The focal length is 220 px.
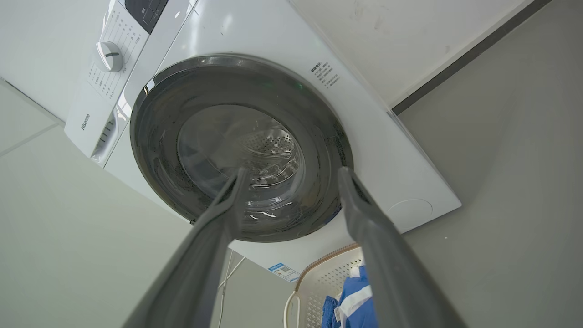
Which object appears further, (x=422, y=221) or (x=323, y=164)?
(x=422, y=221)

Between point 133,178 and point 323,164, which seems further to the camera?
point 133,178

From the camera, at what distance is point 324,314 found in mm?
526

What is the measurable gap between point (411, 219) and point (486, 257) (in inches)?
6.48

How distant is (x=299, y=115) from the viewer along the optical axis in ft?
1.308

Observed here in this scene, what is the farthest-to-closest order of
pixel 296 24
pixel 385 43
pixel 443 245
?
pixel 385 43
pixel 443 245
pixel 296 24

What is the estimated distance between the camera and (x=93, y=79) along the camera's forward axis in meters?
0.455

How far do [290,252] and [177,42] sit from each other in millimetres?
614

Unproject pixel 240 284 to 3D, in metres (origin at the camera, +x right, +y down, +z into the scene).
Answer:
(-0.252, 0.628, 1.132)

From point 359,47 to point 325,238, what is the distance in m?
0.743

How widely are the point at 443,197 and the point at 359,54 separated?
65.4 cm

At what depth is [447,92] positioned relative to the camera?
2.835ft

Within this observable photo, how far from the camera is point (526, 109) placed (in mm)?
580

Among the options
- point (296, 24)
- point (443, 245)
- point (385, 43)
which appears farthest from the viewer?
point (385, 43)

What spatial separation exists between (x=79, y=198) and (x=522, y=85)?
181.5 cm

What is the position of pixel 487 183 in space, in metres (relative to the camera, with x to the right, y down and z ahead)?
(0.496, 0.057, 0.549)

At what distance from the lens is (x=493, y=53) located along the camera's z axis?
2.629 ft

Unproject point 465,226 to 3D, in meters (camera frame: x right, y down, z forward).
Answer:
(0.423, 0.157, 0.528)

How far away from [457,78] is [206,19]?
37.56 inches

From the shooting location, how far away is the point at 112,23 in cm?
39.3

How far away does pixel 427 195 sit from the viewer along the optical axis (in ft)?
1.719

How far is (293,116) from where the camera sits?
0.406 meters

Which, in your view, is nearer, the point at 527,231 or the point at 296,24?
the point at 296,24
